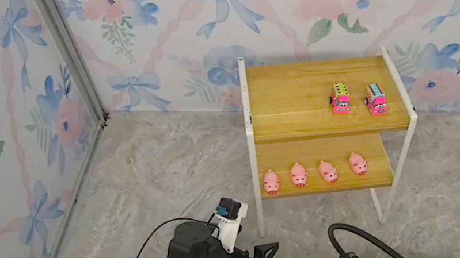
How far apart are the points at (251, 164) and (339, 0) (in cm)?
48.0
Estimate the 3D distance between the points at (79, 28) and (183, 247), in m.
0.684
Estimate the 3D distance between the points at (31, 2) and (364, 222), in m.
0.893
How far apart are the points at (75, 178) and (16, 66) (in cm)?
36.0
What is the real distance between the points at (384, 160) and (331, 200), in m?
0.189
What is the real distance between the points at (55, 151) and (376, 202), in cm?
79.1
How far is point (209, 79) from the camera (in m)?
1.172
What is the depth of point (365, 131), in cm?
75.4
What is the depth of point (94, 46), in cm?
108.4
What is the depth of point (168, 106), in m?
1.252
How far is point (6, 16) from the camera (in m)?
0.849
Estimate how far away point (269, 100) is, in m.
0.784
